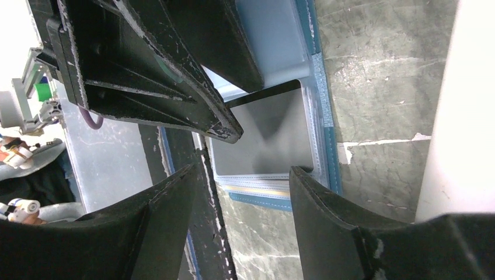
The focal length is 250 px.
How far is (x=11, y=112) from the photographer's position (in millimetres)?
731

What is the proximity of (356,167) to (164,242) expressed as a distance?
109 mm

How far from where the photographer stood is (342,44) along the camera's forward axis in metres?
0.138

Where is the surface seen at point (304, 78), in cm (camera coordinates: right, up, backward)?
(3.2, 3.7, -15.5)

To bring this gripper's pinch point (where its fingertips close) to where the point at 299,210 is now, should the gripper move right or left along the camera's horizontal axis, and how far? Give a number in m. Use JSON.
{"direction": "right", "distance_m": 0.028}

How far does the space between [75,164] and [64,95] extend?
0.543 feet

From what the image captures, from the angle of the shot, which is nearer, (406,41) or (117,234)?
(117,234)

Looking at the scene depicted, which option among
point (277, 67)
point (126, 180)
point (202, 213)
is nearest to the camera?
point (277, 67)

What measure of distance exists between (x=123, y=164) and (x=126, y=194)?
0.053 metres

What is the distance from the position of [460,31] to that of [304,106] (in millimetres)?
92

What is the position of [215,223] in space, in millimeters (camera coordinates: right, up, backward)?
(-37, -86, -255)

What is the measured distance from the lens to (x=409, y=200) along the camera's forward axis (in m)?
0.132

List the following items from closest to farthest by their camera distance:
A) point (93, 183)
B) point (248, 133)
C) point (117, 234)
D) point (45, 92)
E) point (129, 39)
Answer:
point (117, 234)
point (129, 39)
point (248, 133)
point (93, 183)
point (45, 92)

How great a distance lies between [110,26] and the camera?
10.6 cm

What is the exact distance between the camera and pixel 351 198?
0.502 ft

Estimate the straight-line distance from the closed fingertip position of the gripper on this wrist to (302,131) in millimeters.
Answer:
45

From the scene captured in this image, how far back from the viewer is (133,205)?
0.279ft

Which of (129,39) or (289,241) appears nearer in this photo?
(129,39)

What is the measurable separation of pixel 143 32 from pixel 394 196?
5.62 inches

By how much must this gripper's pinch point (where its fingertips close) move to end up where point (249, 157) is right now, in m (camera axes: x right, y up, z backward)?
(0.003, 0.004, -0.042)

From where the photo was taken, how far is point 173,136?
274 millimetres

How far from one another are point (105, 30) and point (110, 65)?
1.9 cm

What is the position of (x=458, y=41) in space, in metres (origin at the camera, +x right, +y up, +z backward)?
(0.056, 0.026, -0.067)

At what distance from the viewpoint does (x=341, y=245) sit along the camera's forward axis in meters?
0.064

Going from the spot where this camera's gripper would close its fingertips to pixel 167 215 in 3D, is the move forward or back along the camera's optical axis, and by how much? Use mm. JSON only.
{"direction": "back", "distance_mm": 50}

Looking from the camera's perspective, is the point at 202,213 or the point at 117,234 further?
the point at 202,213

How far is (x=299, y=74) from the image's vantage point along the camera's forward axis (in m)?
0.157
